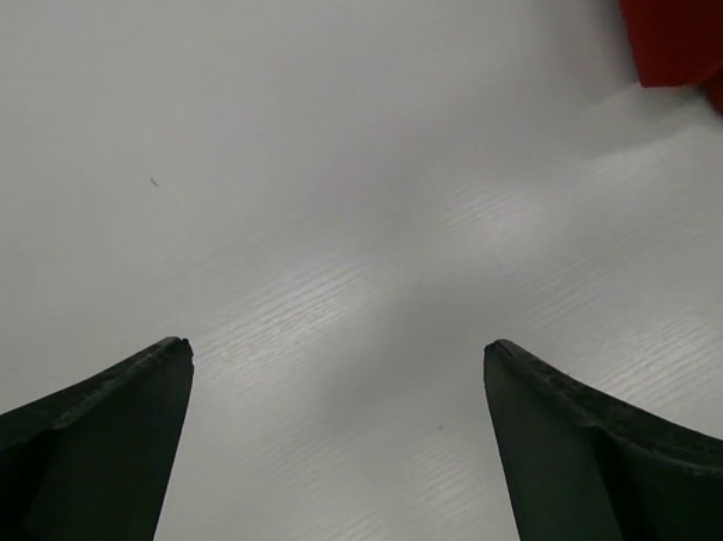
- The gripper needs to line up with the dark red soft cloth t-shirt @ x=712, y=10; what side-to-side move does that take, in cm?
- Right: 19.1 cm
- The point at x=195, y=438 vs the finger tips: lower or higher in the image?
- Lower
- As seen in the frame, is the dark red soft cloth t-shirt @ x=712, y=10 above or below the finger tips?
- Above
